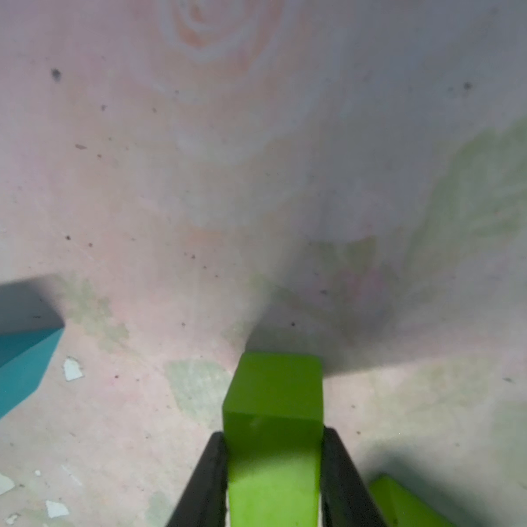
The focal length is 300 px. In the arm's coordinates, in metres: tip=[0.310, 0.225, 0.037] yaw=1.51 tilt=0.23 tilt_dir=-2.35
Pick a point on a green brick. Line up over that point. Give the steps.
Green brick: pixel (273, 407)
Spot straight below the gripper: (266, 438)
Error right in the image: about 0.003 m
Error up in the image: about 0.016 m
Image right, in the arm's axes = (cos(yaw), sin(yaw)) = (cos(1.51), sin(1.51)) = (0.061, 0.998)
Image up, in the arm's axes = (-sin(yaw), cos(yaw)) = (-0.998, 0.061)
Move = error right * image right + error up * image up = 0.003 * (0.061, 0.998) + 0.016 * (-0.998, 0.061) = (-0.016, 0.004) m
Goal = tip + move = (0.310, 0.225) + (-0.016, 0.004) = (0.294, 0.229) m
Length of the move = sqrt((-0.016)^2 + 0.004^2) = 0.016 m
Lined up before moving (within 0.02 m)? 0.016 < 0.02, so yes
